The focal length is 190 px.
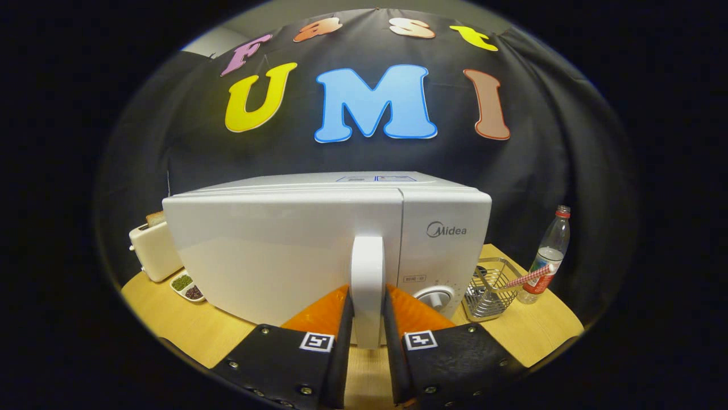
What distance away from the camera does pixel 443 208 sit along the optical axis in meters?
0.114

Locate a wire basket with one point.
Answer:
(489, 291)

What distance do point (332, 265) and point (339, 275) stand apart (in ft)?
0.038

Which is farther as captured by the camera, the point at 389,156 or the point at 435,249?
the point at 389,156

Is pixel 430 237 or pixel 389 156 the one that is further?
pixel 389 156

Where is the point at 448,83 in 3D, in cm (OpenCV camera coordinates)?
(23.2, -43.1, 37.9)

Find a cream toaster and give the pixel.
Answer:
[153, 251]

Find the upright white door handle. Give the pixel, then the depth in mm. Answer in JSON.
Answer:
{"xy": [367, 267], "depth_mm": 106}

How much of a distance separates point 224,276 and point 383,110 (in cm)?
53.6

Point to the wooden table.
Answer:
[181, 324]

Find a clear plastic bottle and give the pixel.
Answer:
(548, 256)

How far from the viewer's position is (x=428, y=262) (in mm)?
128

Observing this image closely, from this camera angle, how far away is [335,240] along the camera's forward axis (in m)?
0.123

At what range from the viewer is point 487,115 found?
1.263 ft

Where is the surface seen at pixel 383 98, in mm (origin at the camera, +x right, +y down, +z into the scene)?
(39, -365, 429)

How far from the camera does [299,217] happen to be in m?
0.119

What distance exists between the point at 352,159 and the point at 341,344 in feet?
1.622

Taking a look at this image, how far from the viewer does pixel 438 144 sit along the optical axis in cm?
44.7

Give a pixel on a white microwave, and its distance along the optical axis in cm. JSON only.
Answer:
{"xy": [273, 251], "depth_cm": 12.8}

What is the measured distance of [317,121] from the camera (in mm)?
471

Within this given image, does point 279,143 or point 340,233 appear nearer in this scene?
point 340,233

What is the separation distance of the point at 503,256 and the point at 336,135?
0.600 m

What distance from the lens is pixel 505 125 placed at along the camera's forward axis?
381 mm
